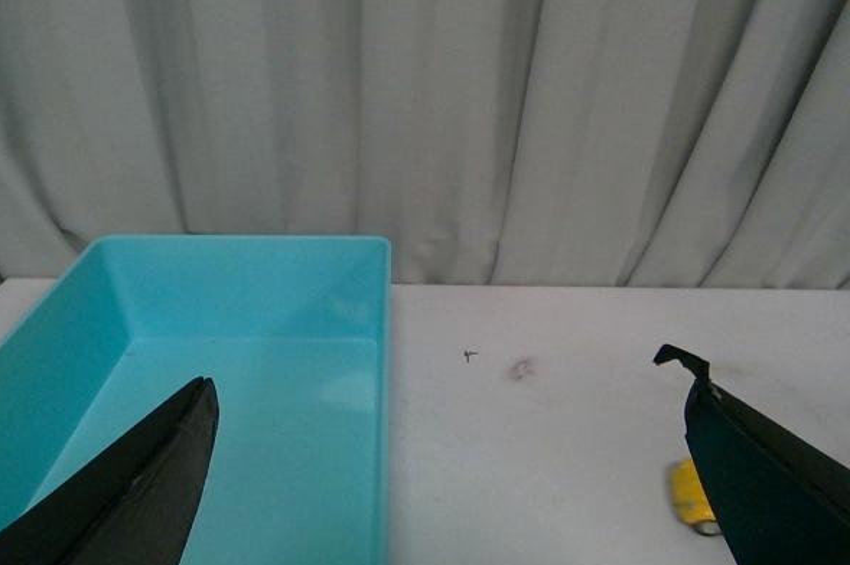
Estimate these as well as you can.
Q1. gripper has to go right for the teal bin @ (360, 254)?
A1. No.

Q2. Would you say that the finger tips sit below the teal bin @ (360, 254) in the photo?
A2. Yes.

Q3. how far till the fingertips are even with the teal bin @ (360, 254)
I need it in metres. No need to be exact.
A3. 0.34 metres.

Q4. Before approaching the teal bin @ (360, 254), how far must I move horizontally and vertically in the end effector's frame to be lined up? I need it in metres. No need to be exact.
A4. 0.03 metres to the left, 0.16 metres down.

